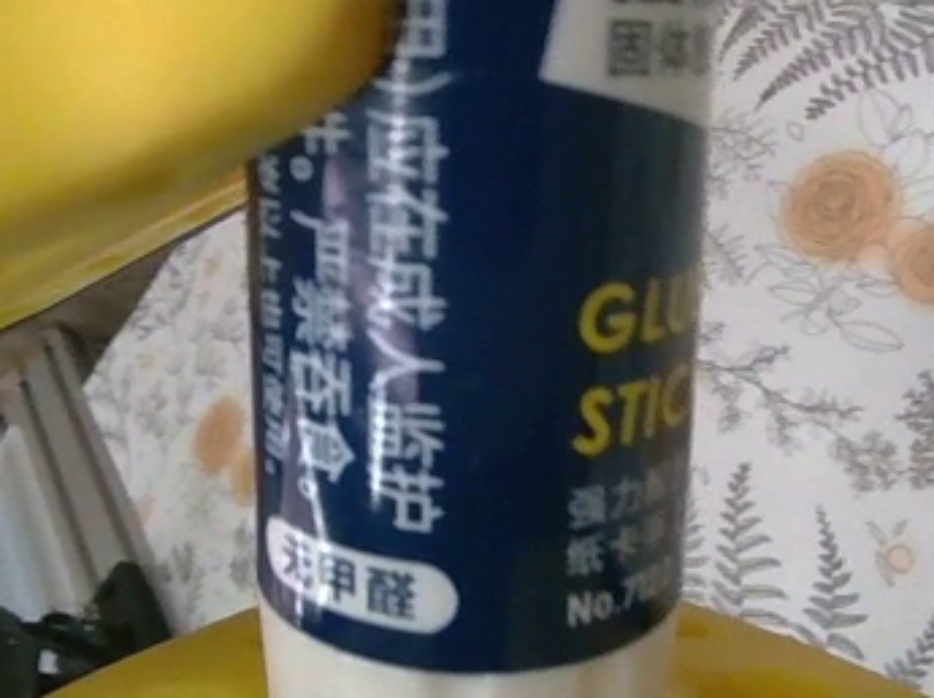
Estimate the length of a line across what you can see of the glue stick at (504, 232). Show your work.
True size ≈ 2.3 cm
Edges: (253, 232), (699, 232)
Apparent size = 699 − 253 = 446 px
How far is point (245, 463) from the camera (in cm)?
51.6
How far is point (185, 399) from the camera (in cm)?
57.3
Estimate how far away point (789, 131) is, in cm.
38.1
